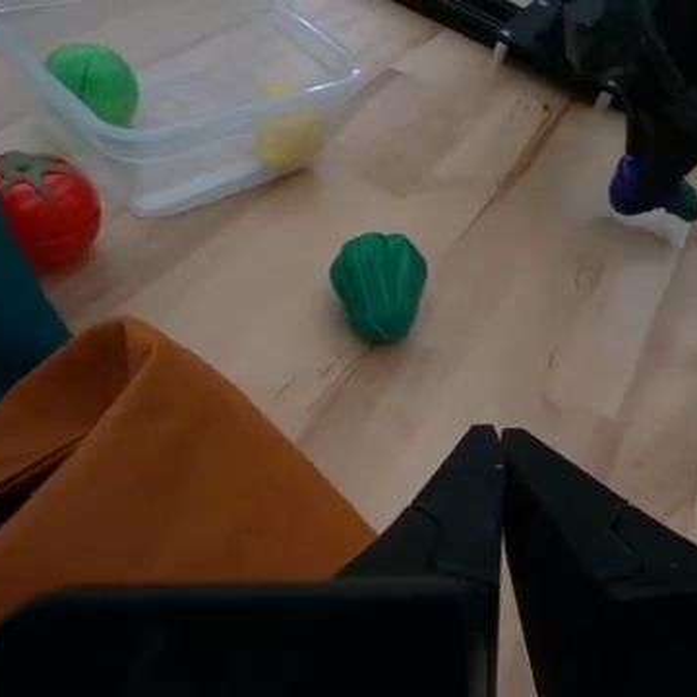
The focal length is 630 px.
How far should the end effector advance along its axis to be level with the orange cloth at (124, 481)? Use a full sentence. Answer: To be level with the orange cloth at (124, 481), the gripper must still advance 0.053m.
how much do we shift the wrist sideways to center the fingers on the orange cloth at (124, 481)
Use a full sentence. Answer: I need to move sideways to line up with the orange cloth at (124, 481), and the move is 0.098m to the left.
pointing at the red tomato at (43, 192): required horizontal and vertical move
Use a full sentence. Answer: To line the gripper up with the red tomato at (43, 192), it should move 0.189m to the left and 0.029m up.
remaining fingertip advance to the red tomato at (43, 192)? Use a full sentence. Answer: Ignoring sideways offset, the red tomato at (43, 192) is ahead of the fingertips along the gripper's axis by 0.189m.
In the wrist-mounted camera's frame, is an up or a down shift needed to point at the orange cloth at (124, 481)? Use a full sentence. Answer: For the fingers to point right at the orange cloth at (124, 481), the wrist-cam view says move down.
